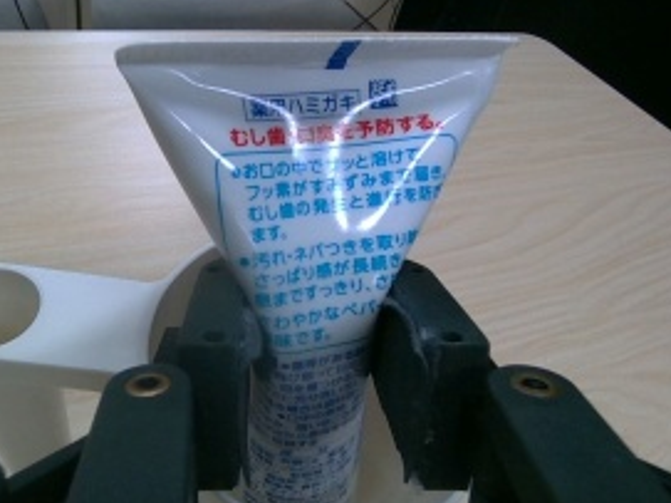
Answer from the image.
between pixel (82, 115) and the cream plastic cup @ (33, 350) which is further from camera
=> Pixel (82, 115).
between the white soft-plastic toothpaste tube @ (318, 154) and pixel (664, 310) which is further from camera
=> Pixel (664, 310).
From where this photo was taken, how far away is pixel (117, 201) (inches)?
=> 10.1 inches.
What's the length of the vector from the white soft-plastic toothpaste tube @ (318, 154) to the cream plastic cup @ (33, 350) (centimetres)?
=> 6.5 centimetres.
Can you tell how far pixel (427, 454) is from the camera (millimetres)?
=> 79 millimetres.
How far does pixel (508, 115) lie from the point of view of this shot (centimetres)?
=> 43.8 centimetres.
